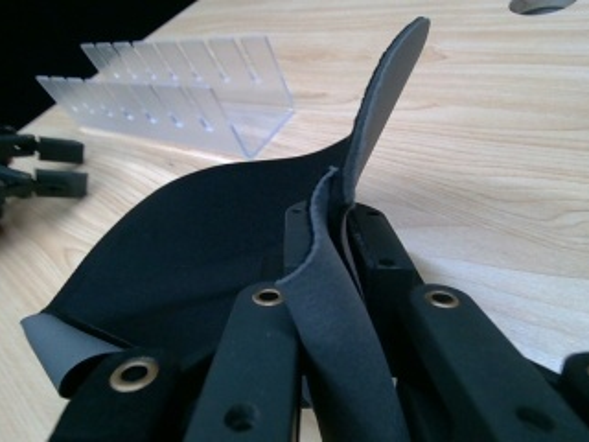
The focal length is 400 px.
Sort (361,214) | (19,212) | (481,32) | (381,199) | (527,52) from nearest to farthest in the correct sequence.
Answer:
(361,214)
(381,199)
(527,52)
(481,32)
(19,212)

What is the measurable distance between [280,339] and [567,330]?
0.499ft

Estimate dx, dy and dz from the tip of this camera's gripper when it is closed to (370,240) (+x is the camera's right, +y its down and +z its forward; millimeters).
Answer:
(7, -2, -23)

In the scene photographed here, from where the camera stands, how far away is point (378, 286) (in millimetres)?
79

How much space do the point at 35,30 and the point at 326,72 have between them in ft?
1.74

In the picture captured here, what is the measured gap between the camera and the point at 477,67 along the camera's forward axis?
0.30 meters

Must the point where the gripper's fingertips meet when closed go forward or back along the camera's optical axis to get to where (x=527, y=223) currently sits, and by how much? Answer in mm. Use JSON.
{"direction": "forward", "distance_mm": 86}

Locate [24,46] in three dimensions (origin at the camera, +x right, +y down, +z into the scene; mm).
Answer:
(-421, -272, 625)

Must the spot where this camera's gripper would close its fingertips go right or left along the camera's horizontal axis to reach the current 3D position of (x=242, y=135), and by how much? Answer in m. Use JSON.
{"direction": "left", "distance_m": 0.054}

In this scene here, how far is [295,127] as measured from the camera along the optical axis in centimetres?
32.5

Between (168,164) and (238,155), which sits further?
(168,164)

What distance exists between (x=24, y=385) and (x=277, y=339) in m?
0.25

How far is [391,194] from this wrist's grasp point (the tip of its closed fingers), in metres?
0.14

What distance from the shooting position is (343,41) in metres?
0.40

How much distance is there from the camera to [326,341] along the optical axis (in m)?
0.07

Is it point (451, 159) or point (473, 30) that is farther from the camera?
point (473, 30)

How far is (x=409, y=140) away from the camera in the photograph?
267mm

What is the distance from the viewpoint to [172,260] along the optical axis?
239 millimetres

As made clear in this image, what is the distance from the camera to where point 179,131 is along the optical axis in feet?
1.13

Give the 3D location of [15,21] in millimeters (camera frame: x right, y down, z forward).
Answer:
(-421, -302, 604)

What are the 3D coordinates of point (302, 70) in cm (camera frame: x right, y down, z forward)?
(0.8, -14.4, 38.5)

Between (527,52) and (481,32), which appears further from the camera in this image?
(481,32)

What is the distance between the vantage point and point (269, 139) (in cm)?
32.5

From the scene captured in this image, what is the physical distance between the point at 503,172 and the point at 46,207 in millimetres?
383

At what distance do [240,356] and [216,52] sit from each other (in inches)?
13.04

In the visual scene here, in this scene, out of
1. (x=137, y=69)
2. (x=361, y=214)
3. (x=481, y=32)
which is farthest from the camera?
(x=137, y=69)

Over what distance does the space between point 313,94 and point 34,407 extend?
298 millimetres
